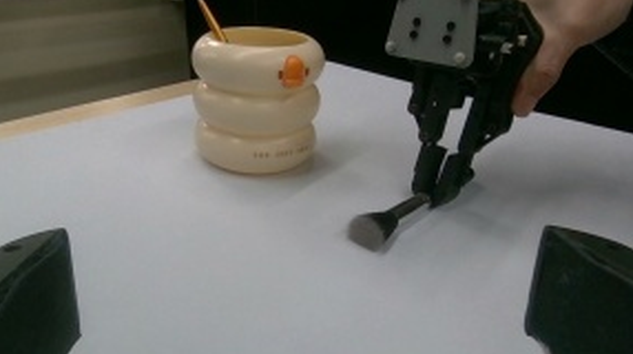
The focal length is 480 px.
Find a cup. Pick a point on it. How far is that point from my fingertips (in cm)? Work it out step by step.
Where the fingertips would meet: at (296, 242), depth ≈ 11.2 cm
Cup: at (257, 96), depth ≈ 35.0 cm
Ahead = object depth − fingertip depth = 35.0 − 11.2 = 23.8 cm
Right of the fingertips ≈ -0.5 cm
Down from the fingertips ≈ -9.3 cm
Total distance = √(ahead² + right² + down²) = √(23.8² + (-0.5)² + (-9.3)²) = 25.6 cm
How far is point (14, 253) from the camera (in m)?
0.082
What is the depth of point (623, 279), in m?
0.068
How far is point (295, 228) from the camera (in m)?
0.318
